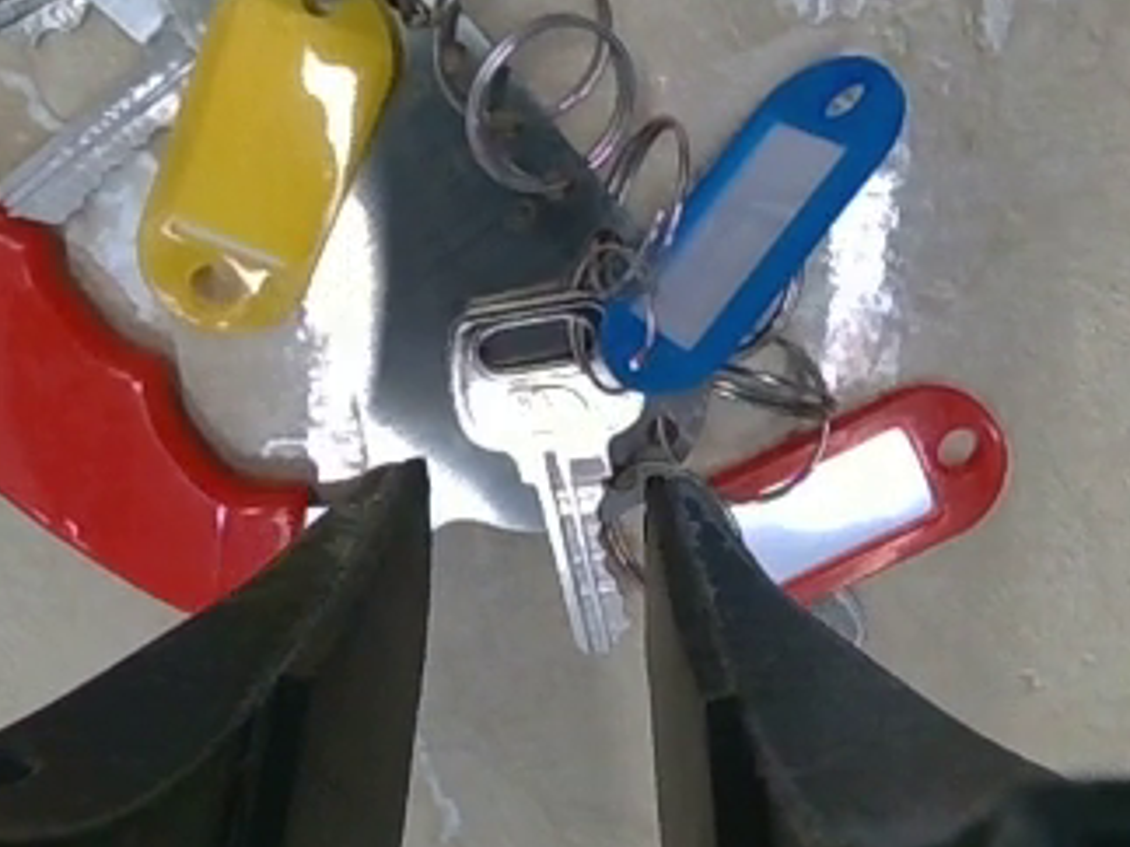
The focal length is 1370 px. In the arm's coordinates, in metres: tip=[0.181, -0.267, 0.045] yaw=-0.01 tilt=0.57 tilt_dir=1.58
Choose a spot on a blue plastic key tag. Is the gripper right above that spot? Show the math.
Blue plastic key tag: at (809, 148)
Going straight down, the gripper lands at: (546, 400)
Error right in the picture ~ 0.033 m
Error up in the picture ~ 0.033 m
Picture right, in the arm's axes = (cos(yaw), sin(yaw)) = (cos(-0.01), sin(-0.01)) = (1.000, -0.010)
Picture up, in the arm's axes = (-sin(yaw), cos(yaw)) = (0.010, 1.000)
Move = error right * picture right + error up * picture up = 0.033 * (1.000, -0.010) + 0.033 * (0.010, 1.000) = (0.033, 0.033) m
New position = tip + move = (0.181, -0.267) + (0.033, 0.033) = (0.214, -0.234) m
Length of the move = sqrt(0.033**2 + 0.033**2) = 0.047 m
Lined up (within 0.02 m)? 0.047 >= 0.02, so no
